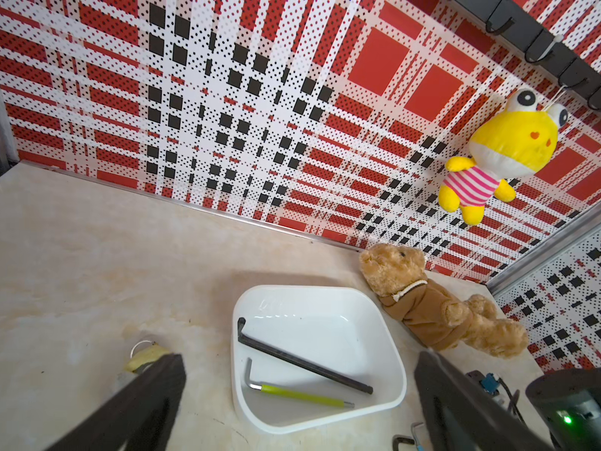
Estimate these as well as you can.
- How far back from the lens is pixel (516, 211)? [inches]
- 24.7 in
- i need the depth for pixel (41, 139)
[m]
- 0.421 m
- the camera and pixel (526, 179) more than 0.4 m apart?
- Yes
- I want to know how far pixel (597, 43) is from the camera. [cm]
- 38.8 cm
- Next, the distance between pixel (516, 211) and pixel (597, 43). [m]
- 0.341 m
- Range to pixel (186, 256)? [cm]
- 42.4 cm
